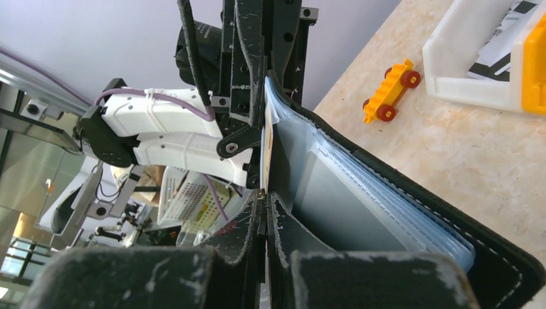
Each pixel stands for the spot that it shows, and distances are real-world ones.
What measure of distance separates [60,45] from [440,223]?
2.706 ft

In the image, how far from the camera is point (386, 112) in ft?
1.487

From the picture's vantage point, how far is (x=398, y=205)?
0.095 metres

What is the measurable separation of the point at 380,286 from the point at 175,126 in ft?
1.329

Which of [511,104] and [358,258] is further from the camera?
[511,104]

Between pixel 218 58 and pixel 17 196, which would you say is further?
pixel 17 196

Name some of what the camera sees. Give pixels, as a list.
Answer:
- credit cards [341, 209]

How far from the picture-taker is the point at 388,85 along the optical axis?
45.5 cm

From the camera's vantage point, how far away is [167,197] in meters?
1.026

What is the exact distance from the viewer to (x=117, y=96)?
41.1 centimetres

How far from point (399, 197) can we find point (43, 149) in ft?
15.504

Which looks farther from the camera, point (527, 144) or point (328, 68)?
point (328, 68)

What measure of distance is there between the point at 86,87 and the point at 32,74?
4.78 inches

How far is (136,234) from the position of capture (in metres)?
2.779

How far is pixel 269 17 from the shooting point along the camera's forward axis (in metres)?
0.214

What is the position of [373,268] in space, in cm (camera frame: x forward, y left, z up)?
(3.3, -1.2, -1.3)

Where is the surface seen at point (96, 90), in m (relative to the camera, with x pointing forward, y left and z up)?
(0.703, 0.451, 0.168)

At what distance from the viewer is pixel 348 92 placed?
61.4 cm
